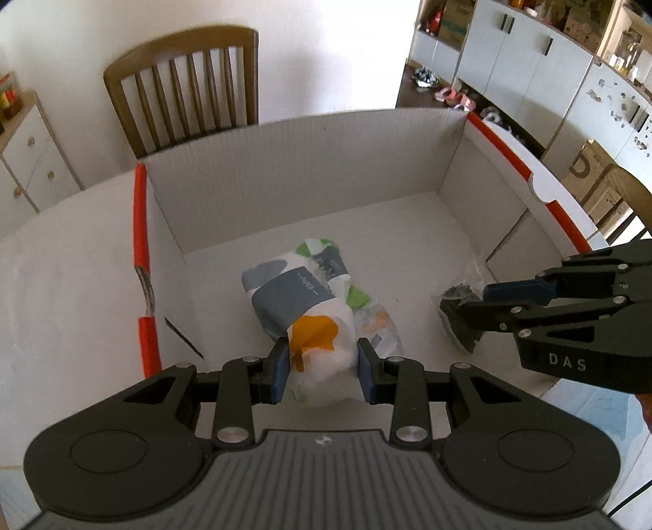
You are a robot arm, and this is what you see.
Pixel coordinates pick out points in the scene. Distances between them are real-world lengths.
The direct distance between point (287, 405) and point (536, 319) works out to 0.17 meters.
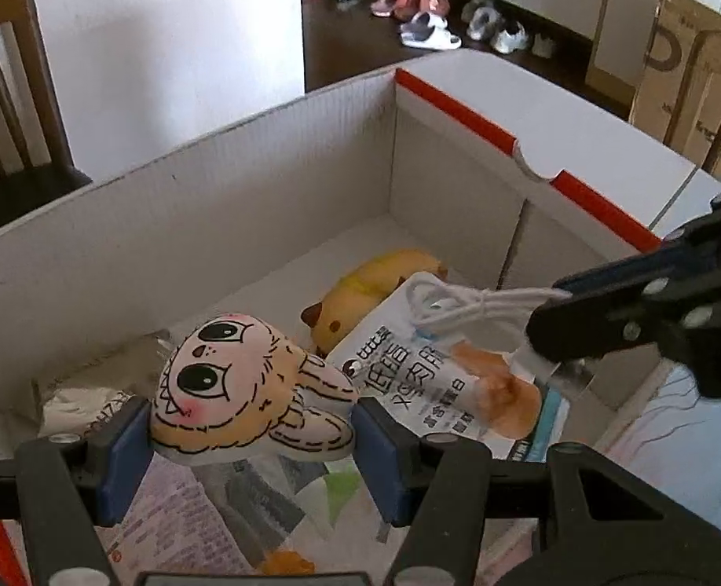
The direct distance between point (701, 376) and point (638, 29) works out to 2.09 meters.
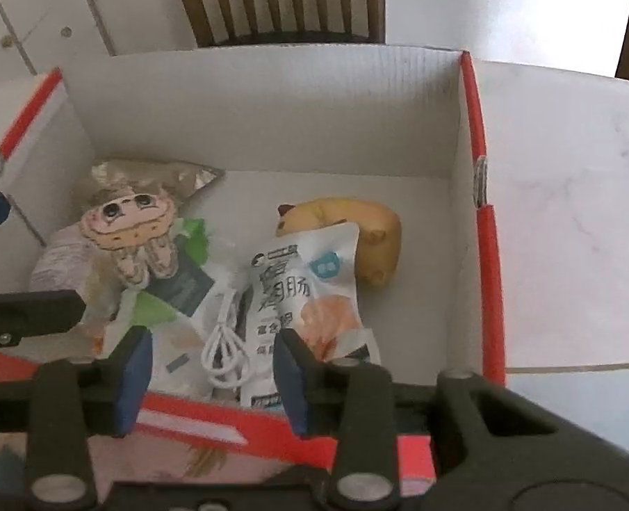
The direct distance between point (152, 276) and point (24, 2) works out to 0.88 meters.
